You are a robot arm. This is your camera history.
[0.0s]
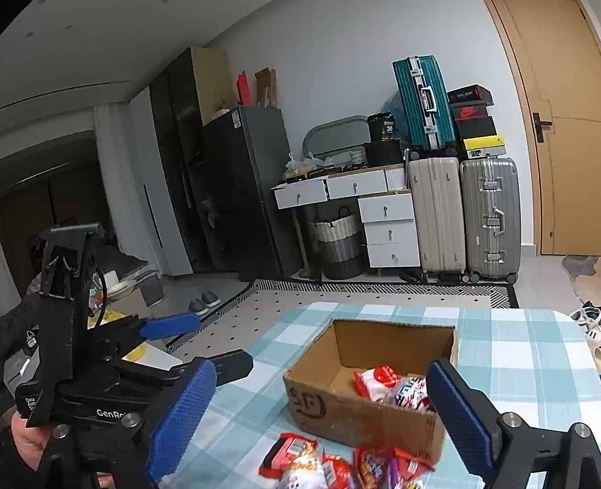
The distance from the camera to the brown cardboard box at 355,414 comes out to 1 foot.
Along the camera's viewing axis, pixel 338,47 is 6 feet out.
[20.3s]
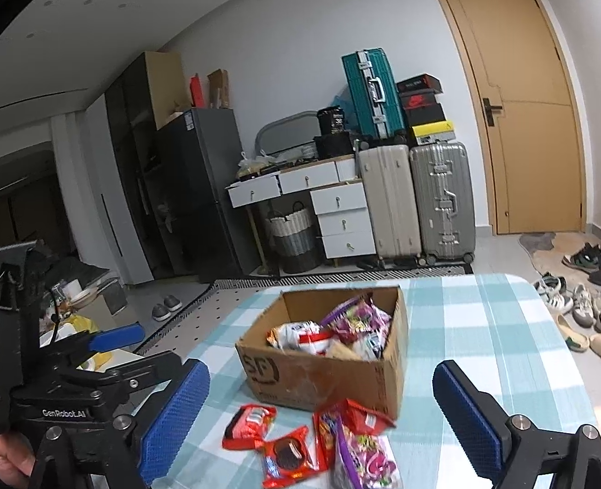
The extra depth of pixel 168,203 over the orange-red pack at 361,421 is 7 feet.
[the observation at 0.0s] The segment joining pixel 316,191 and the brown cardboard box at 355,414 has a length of 6 feet.
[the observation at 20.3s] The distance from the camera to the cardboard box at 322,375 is 1 foot.
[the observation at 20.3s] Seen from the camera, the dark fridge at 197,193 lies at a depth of 7 feet.
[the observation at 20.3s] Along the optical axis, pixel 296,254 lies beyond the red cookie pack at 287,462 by 6 feet.
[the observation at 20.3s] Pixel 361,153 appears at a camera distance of 6 feet.
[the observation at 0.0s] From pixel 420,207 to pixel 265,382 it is 5 feet.
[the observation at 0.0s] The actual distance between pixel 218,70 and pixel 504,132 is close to 8 feet.
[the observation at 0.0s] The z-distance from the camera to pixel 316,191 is 6 feet.
